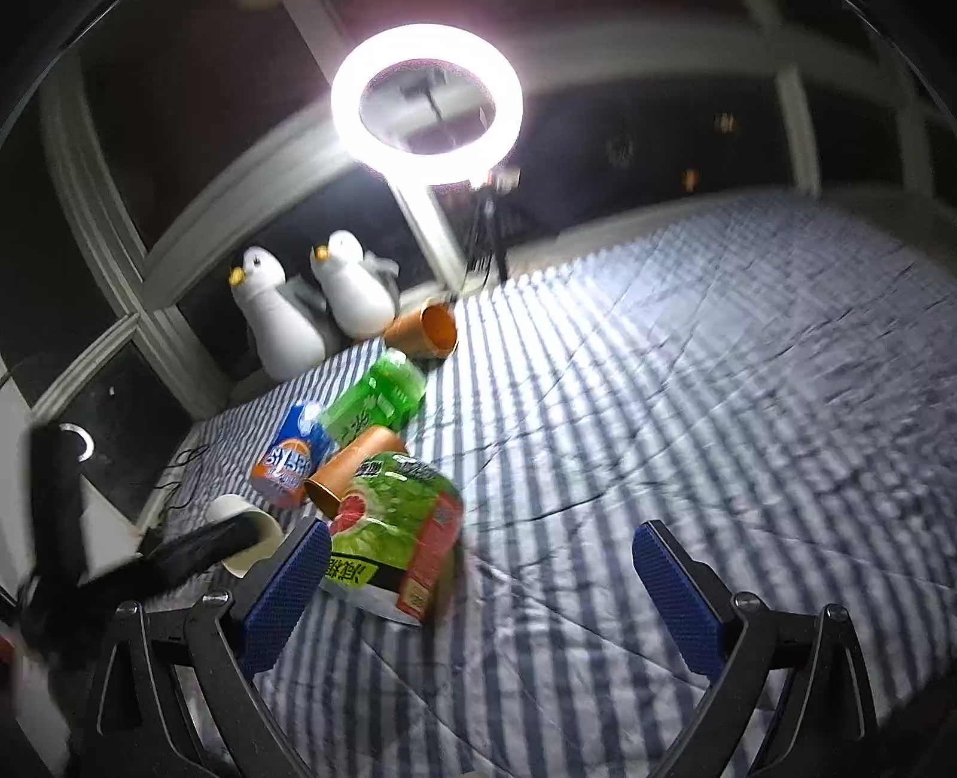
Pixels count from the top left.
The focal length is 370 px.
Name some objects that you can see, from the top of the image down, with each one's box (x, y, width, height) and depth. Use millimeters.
penguin plush toy: [311, 230, 87, 110], 626 mm
penguin plush toy: [228, 247, 108, 135], 630 mm
orange cup: [383, 303, 75, 55], 487 mm
green bottle: [321, 350, 104, 97], 393 mm
blue and orange can: [249, 403, 83, 106], 392 mm
orange cup: [303, 426, 104, 93], 273 mm
green snack bag: [324, 452, 139, 173], 212 mm

